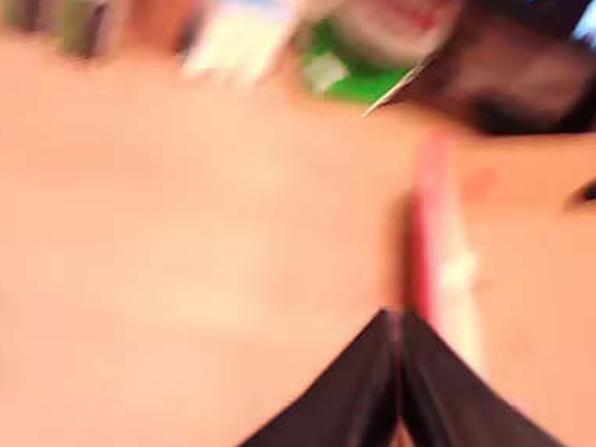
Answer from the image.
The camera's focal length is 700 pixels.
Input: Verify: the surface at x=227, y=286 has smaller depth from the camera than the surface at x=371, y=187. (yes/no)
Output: Yes
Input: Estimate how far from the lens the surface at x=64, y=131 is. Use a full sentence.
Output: The surface at x=64, y=131 has a depth from the camera of 39.8cm.
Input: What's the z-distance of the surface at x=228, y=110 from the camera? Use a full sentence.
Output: The z-distance from the camera to the surface at x=228, y=110 is 47.7cm.
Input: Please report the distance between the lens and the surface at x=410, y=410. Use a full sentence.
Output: From where the picture was taken, the surface at x=410, y=410 is about 11.1cm away.
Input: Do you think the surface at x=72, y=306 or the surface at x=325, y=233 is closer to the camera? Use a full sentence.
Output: Of the surface at x=72, y=306 and the surface at x=325, y=233, the camera is closer to the surface at x=72, y=306.
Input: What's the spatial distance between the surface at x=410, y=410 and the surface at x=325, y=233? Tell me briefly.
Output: Straight-line distance, the surface at x=410, y=410 to the surface at x=325, y=233: 29.7cm.
